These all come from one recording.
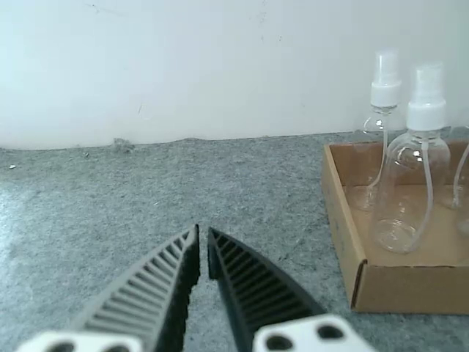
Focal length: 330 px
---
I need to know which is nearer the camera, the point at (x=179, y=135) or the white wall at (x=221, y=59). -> Pretty sure it's the white wall at (x=221, y=59).
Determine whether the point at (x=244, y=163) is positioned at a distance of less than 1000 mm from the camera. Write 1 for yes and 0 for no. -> 1
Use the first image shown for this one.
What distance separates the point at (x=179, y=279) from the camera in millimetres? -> It's roughly 98 mm from the lens.
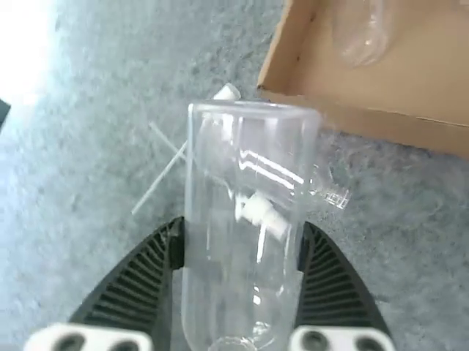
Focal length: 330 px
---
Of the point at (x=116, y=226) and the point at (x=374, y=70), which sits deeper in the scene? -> My answer is the point at (x=116, y=226).
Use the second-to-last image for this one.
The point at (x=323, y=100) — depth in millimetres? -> The depth is 557 mm.
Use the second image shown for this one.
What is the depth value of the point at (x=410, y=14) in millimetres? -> About 264 mm.
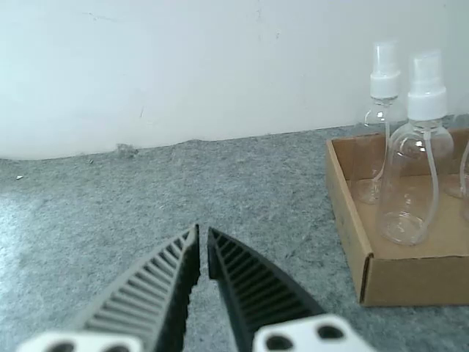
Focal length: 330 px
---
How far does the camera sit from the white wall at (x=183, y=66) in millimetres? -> That's 543 mm.
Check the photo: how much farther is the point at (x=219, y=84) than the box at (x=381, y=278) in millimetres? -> The gap is 296 mm.
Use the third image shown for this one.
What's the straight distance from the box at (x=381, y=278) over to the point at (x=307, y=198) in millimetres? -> Around 186 mm.
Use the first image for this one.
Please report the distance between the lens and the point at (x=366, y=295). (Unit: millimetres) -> I'd say 272 mm.
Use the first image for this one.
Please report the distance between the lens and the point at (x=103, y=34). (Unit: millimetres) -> Its depth is about 523 mm.
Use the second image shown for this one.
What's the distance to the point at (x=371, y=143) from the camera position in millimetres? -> 257 mm or so.
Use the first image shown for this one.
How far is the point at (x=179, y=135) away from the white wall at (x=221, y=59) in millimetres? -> Straight line: 163 mm.
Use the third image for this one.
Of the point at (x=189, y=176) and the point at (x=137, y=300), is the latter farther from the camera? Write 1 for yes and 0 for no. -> 0
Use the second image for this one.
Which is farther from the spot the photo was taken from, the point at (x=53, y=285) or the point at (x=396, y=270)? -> I'd go with the point at (x=53, y=285).
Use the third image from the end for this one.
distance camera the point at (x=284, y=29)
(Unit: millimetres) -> 495 mm from the camera.
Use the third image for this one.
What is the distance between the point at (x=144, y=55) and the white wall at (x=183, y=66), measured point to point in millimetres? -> About 64 mm, straight-line.
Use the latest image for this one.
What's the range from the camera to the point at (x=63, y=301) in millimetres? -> 357 mm from the camera.
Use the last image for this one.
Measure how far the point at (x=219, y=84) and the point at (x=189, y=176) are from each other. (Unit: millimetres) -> I get 167 mm.
